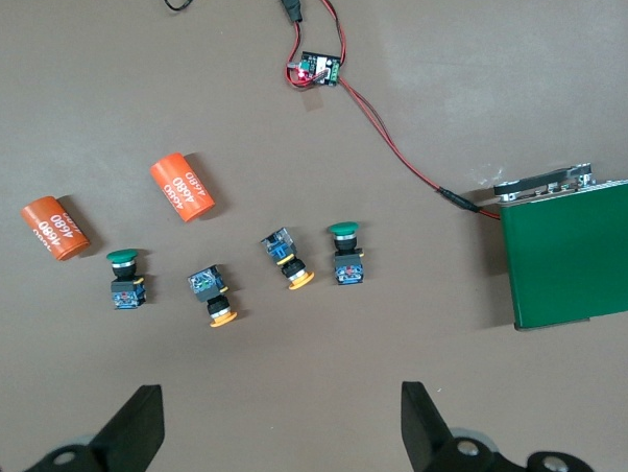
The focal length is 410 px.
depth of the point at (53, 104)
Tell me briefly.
The depth is 53.8 cm.
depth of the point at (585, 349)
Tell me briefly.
The depth is 55.1 cm.
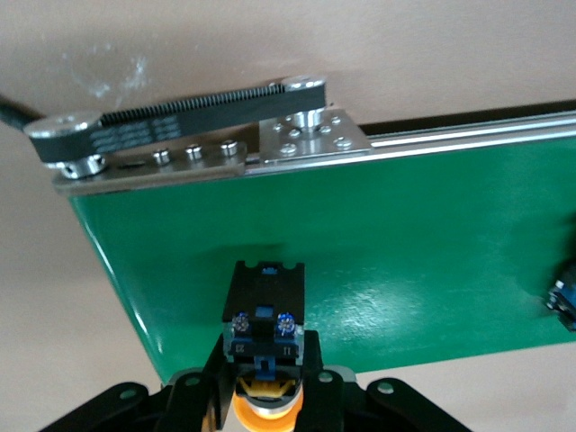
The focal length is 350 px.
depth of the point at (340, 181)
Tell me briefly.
The depth is 15.0 cm.
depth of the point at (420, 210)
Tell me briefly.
The depth is 16.2 cm.
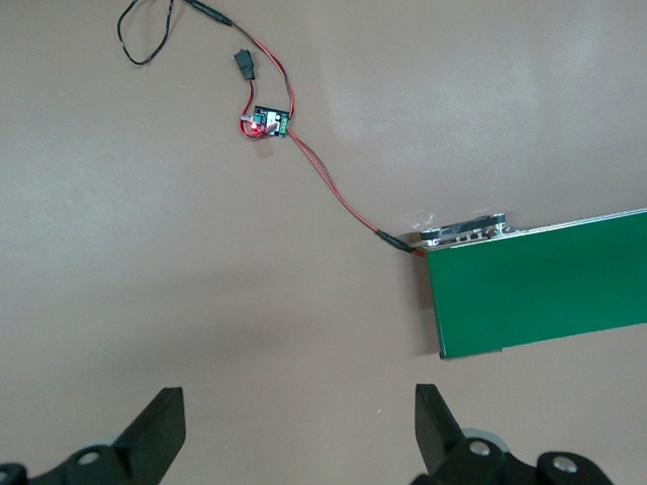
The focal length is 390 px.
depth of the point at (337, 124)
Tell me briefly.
The depth is 55.1 cm.
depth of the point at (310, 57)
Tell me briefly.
The depth is 53.8 cm.
